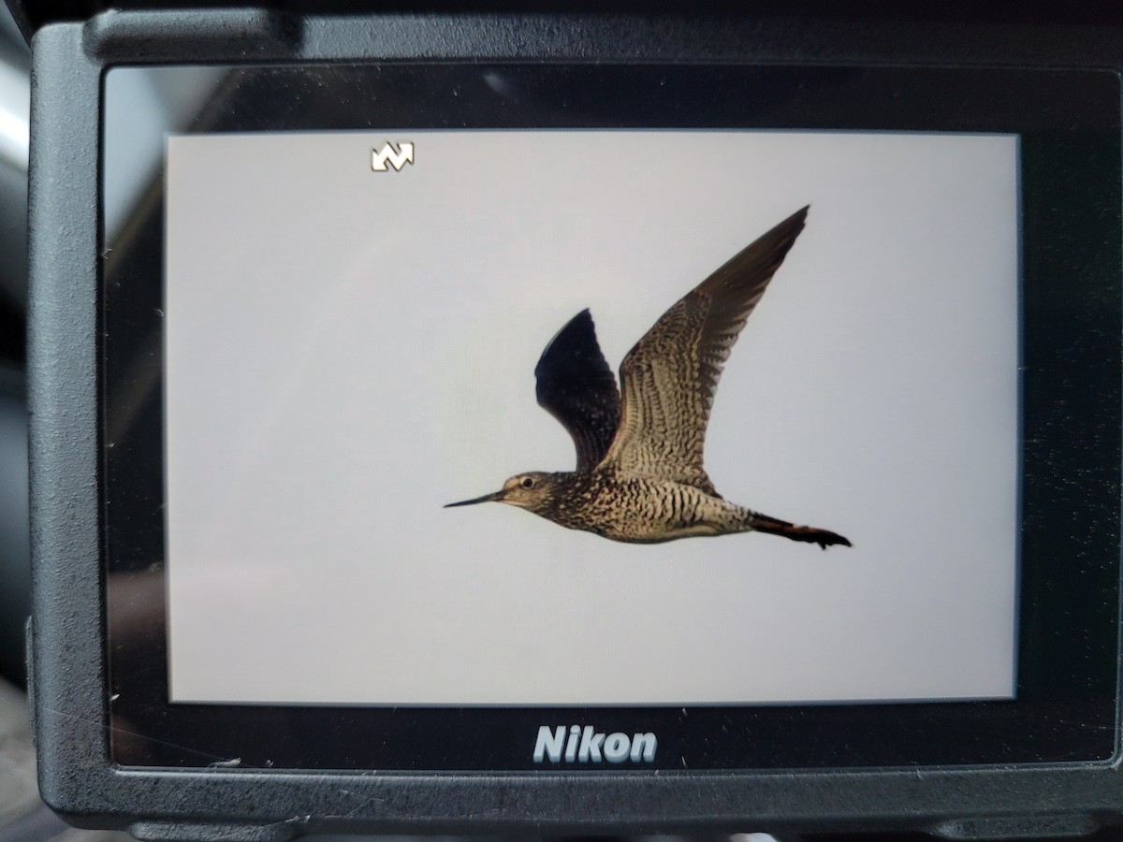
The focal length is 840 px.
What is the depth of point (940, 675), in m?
0.066
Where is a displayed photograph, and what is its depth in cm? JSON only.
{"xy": [594, 403], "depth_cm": 6.5}
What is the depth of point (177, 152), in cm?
6.5
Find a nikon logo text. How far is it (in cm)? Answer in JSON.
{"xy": [591, 746], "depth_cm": 6.6}
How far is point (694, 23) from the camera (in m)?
0.064
